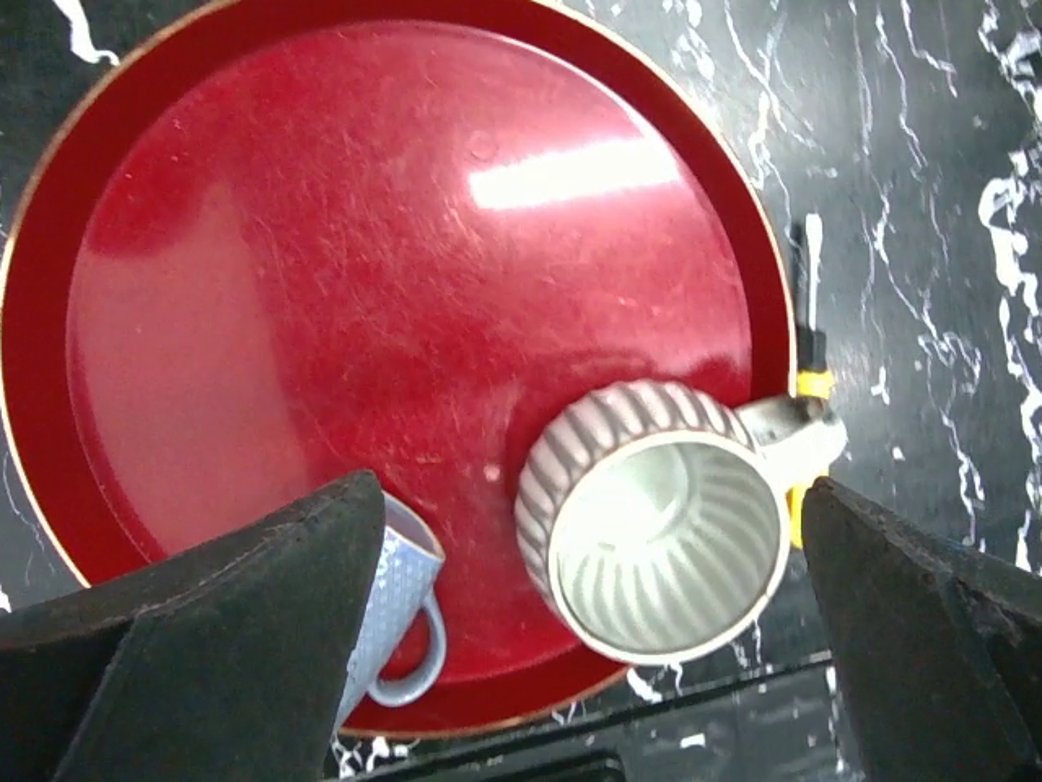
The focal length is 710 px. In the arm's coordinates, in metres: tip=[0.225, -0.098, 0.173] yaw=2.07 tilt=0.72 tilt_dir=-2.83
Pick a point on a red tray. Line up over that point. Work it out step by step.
Red tray: pixel (391, 220)
Spot straight below the gripper: (535, 377)
Gap right in the image ≈ -0.058 m
Gap up in the image ≈ 0.065 m
Image right, in the arm's axes = (cos(yaw), sin(yaw)) = (cos(2.07), sin(2.07)) = (-0.479, 0.878)
Image up, in the arm's axes = (-sin(yaw), cos(yaw)) = (-0.878, -0.479)
Move = gap right × image right + gap up × image up = -0.058 × (-0.479, 0.878) + 0.065 × (-0.878, -0.479) = (-0.029, -0.082) m
Target = tip + move = (0.225, -0.098) + (-0.029, -0.082) = (0.196, -0.180) m
Distance to move = √((-0.029)² + (-0.082)²) = 0.087 m
Lined up before moving (within 0.02 m)? 0.087 ≥ 0.02, so no
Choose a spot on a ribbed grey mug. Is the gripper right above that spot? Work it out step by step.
Ribbed grey mug: pixel (409, 553)
Spot straight below the gripper: (535, 377)
Gap right in the image ≈ -0.050 m
Gap up in the image ≈ -0.057 m
Image right, in the arm's axes = (cos(yaw), sin(yaw)) = (cos(2.07), sin(2.07)) = (-0.479, 0.878)
Image up, in the arm's axes = (-sin(yaw), cos(yaw)) = (-0.878, -0.479)
Move = gap right × image right + gap up × image up = -0.050 × (-0.479, 0.878) + (-0.057) × (-0.878, -0.479) = (0.074, -0.017) m
Target = tip + move = (0.225, -0.098) + (0.074, -0.017) = (0.299, -0.115) m
Distance to move = √(0.074² + (-0.017)²) = 0.076 m
Lined up (within 0.02 m)? 0.076 ≥ 0.02, so no
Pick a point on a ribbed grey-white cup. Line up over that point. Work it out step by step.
Ribbed grey-white cup: pixel (658, 476)
Spot straight below the gripper: (535, 377)
Gap right in the image ≈ 0.051 m
Gap up in the image ≈ -0.042 m
Image right, in the arm's axes = (cos(yaw), sin(yaw)) = (cos(2.07), sin(2.07)) = (-0.479, 0.878)
Image up, in the arm's axes = (-sin(yaw), cos(yaw)) = (-0.878, -0.479)
Move = gap right × image right + gap up × image up = 0.051 × (-0.479, 0.878) + (-0.042) × (-0.878, -0.479) = (0.012, 0.065) m
Target = tip + move = (0.225, -0.098) + (0.012, 0.065) = (0.237, -0.033) m
Distance to move = √(0.012² + 0.065²) = 0.066 m
Lined up before moving (within 0.02 m)? 0.066 ≥ 0.02, so no
